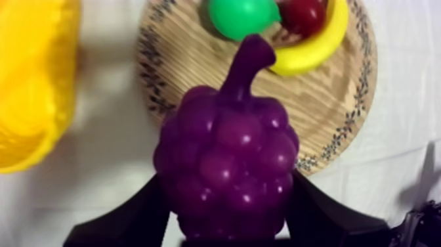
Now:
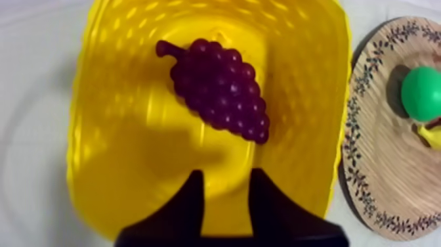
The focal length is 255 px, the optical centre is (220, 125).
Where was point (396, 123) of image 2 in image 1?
[216, 47]
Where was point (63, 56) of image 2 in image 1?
out of view
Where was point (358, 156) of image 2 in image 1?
[162, 83]
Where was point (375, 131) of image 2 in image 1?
[184, 56]
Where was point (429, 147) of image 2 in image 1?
[277, 76]
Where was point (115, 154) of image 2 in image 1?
out of view
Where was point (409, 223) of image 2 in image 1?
hidden
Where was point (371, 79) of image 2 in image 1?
[173, 5]
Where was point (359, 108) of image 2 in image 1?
[158, 35]
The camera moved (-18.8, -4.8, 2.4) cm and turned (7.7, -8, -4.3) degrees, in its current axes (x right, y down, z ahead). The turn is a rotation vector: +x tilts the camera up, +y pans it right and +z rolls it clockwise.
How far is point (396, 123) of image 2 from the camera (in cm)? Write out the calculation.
Same point in image 1: (216, 47)
Lens distortion: too large to triangulate
Depth by eye ≈ 27.5 cm
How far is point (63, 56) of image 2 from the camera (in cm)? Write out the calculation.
Same point in image 1: out of view, so can't triangulate
Depth by eye ≈ 26.4 cm
